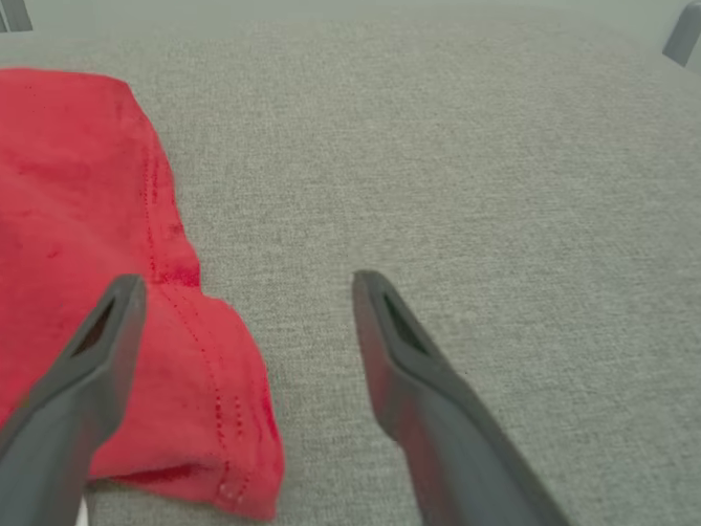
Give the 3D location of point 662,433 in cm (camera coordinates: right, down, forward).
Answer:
(8.5, 4.7, 16.6)

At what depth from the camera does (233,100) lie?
0.874 feet

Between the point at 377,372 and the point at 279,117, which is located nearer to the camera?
the point at 377,372

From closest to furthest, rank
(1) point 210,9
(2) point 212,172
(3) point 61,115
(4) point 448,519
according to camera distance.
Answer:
(4) point 448,519, (3) point 61,115, (2) point 212,172, (1) point 210,9

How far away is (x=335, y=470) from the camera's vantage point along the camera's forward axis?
0.146 meters

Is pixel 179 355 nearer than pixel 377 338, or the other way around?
pixel 377 338

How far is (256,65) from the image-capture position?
0.301m

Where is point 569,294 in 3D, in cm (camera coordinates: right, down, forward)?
(7.3, 1.1, 19.9)

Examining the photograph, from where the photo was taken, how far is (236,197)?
0.212m

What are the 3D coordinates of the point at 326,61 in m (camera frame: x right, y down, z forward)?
(-0.014, -0.121, 0.312)

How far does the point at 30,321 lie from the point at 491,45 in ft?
1.040

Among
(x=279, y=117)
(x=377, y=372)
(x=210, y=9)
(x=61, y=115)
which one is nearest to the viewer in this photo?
(x=377, y=372)

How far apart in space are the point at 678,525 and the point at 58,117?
22.6 centimetres

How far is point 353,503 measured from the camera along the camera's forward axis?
141 mm

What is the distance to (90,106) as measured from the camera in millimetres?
188

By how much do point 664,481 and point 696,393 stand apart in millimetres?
33

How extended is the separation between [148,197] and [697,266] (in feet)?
0.661

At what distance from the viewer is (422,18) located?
14.81 inches

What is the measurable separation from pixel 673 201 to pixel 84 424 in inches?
9.65

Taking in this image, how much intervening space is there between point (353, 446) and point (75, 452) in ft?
0.310

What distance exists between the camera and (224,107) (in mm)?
261

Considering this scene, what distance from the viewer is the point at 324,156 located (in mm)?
238

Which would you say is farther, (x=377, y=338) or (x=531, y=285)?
(x=531, y=285)
